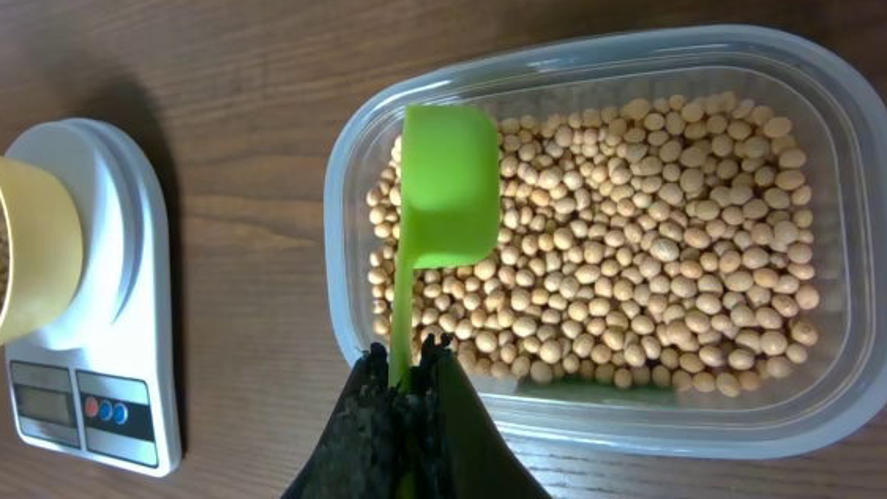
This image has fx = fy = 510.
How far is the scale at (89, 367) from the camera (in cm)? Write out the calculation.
True span ≈ 21.9 cm
Edge pixels: (75, 118), (96, 460)
Span in pixels = sqrt((96 - 75)^2 + (460 - 118)^2) = 343 px
Depth = focal length * true span / span in pixels = 510 * 21.9 / 343 = 32.6 cm
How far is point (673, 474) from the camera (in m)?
0.201
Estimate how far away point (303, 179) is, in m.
0.279
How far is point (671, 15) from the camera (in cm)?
20.4
